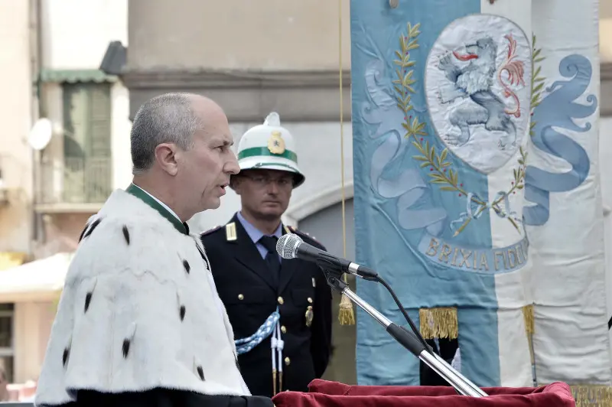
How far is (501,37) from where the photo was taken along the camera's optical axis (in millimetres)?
6672

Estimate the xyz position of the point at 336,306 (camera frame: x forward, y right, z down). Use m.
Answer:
(8.83, 0.16, 0.52)

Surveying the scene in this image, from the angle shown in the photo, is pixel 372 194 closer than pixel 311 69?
Yes

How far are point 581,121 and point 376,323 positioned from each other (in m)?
1.12

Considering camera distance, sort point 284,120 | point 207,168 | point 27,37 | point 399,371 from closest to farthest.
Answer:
point 207,168
point 399,371
point 284,120
point 27,37

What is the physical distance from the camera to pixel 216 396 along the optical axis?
11.6 ft

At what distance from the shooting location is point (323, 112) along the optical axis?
898 cm

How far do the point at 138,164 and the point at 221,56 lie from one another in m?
5.47

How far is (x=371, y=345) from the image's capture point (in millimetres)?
6633

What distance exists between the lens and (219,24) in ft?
31.3

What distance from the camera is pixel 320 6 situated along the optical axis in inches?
387

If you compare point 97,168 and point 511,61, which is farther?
point 97,168

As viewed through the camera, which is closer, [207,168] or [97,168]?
[207,168]

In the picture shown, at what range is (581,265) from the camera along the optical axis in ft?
22.2

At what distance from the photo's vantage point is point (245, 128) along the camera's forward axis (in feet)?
29.0

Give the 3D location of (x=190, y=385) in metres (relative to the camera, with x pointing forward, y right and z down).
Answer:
(3.43, -0.23, 0.36)

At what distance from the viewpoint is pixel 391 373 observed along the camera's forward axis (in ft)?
21.6

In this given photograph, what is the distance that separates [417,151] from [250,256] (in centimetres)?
75

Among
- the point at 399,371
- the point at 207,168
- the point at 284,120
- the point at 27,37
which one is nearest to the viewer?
the point at 207,168

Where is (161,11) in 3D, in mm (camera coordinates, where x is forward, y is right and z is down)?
(9312, -770, -1018)

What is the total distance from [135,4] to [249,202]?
115 inches

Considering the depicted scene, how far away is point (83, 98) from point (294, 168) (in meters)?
19.8

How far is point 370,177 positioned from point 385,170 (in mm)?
64
